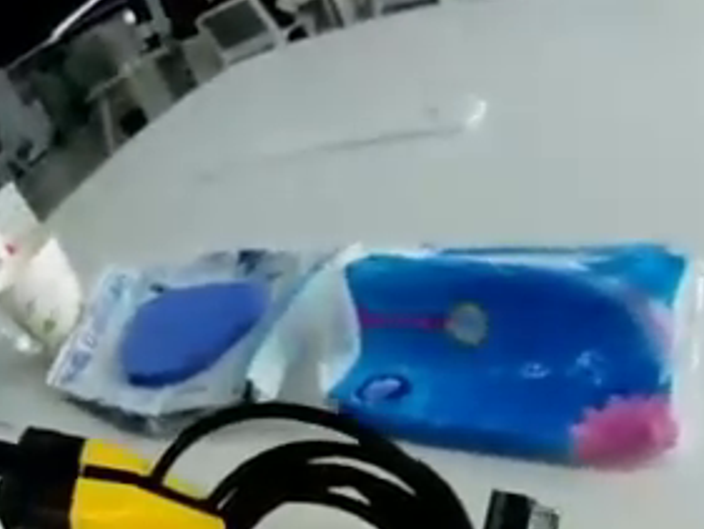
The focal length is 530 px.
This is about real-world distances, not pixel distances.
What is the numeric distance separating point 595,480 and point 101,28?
5.466 m

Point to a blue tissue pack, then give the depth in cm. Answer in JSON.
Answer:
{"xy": [519, 347], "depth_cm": 18.9}

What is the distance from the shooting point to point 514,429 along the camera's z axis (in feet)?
0.540

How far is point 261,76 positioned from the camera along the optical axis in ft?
2.885

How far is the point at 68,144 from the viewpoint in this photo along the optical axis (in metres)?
4.532

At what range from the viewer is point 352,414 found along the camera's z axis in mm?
199

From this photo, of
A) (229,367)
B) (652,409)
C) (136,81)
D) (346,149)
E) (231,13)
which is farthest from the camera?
(136,81)

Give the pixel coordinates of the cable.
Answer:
(294, 510)

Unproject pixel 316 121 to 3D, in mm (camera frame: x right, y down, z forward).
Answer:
(-39, -146, 529)

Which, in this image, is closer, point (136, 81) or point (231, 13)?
point (231, 13)

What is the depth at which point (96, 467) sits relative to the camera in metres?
0.136

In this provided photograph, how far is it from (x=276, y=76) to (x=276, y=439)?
72.5 centimetres

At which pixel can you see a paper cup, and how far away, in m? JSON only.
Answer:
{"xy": [38, 284], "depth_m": 0.324}

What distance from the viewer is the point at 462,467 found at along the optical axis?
170 millimetres

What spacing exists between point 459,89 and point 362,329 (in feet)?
1.059

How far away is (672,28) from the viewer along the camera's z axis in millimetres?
465

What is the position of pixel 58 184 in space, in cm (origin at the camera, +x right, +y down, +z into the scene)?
(-267.8, -83.8, 427.5)

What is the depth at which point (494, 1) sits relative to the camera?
78.8cm

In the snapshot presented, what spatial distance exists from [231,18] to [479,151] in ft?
9.763

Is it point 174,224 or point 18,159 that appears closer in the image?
point 174,224
